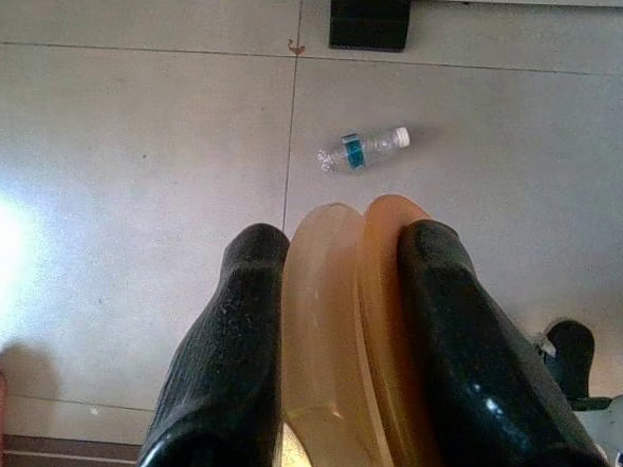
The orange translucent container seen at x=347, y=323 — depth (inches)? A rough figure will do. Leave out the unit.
3

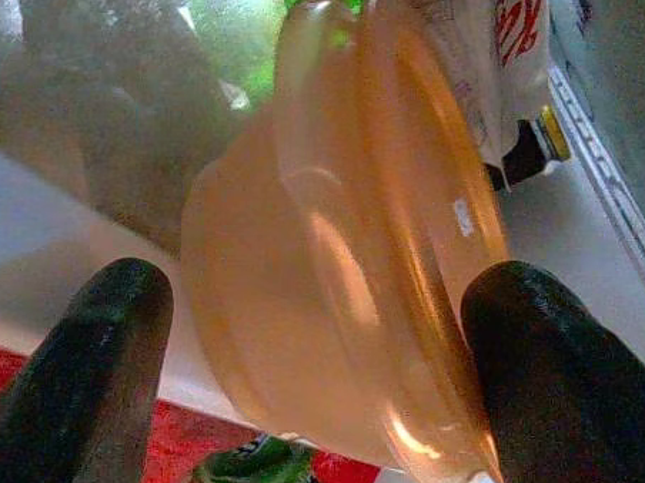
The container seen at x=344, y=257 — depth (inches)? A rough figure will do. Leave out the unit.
4

